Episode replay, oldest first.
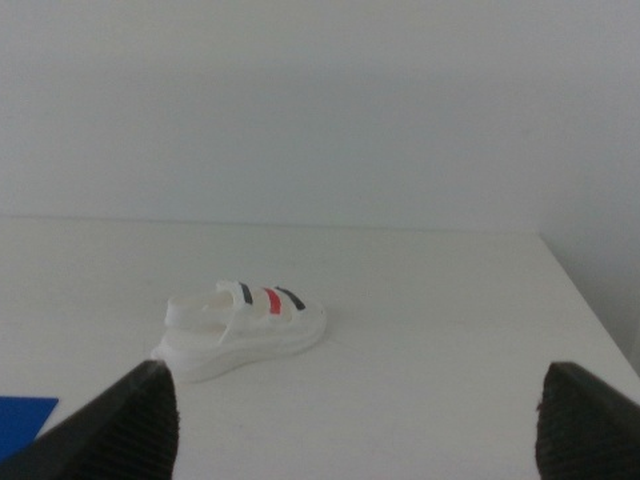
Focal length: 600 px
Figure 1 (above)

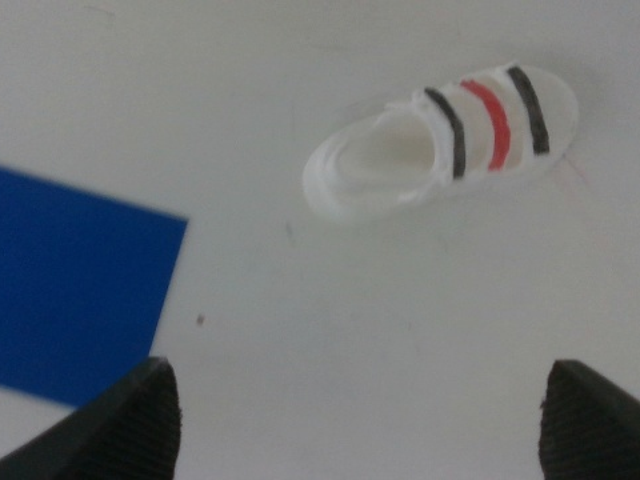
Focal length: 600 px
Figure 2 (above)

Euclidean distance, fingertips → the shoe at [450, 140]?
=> 0.148 meters.
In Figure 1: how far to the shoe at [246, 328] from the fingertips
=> 0.312 meters.
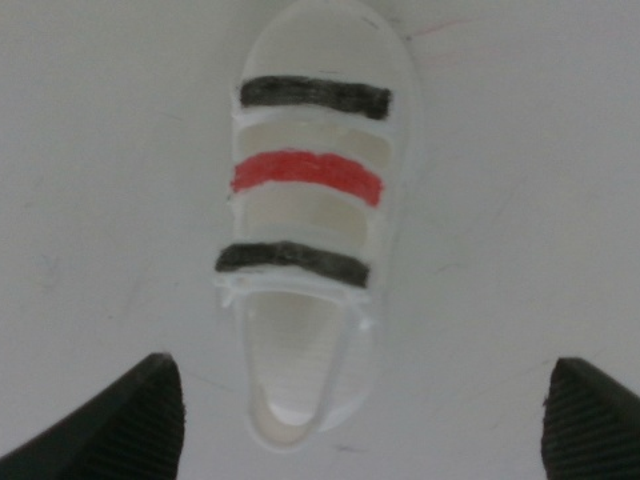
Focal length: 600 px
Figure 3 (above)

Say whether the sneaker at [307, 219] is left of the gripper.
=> Yes.
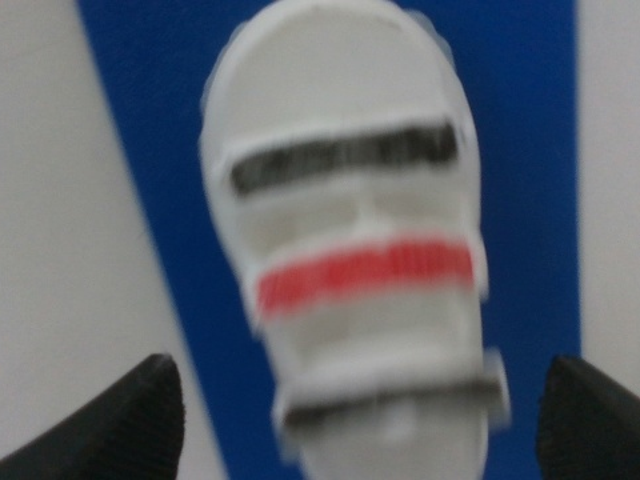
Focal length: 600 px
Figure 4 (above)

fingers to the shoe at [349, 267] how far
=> 0.028 meters.
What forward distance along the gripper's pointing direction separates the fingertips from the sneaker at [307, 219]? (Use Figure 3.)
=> 0.039 meters.
